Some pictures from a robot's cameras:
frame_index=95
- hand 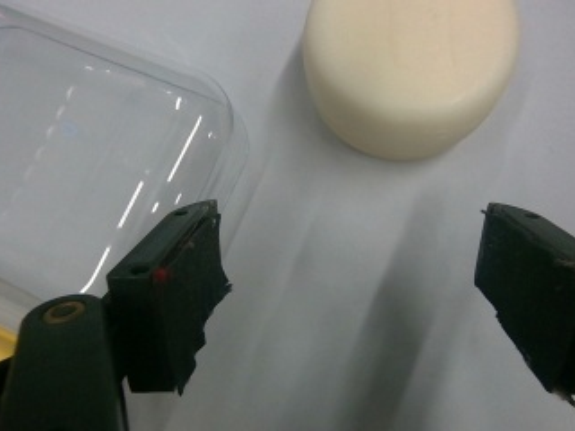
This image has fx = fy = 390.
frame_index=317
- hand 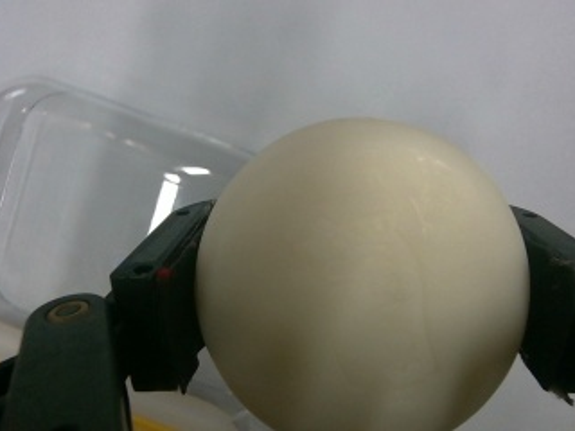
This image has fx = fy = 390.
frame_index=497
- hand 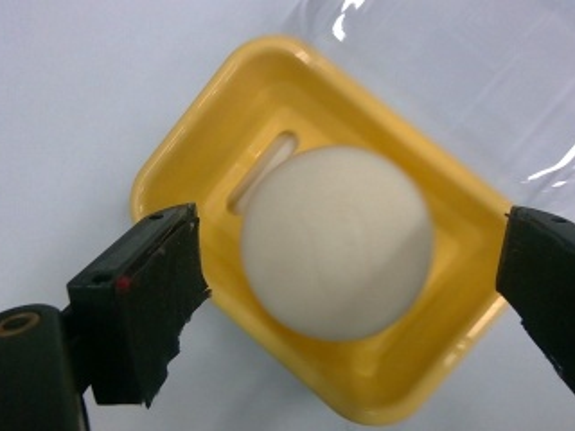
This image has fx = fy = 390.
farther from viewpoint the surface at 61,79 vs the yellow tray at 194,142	the surface at 61,79
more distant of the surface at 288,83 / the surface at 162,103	the surface at 162,103
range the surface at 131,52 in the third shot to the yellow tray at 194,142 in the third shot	7.6 cm
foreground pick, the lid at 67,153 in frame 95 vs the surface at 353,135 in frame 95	the surface at 353,135 in frame 95
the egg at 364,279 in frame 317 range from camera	6.8 cm
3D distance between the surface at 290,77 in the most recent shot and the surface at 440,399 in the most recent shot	14.7 cm
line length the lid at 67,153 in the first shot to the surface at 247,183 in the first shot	7.3 cm
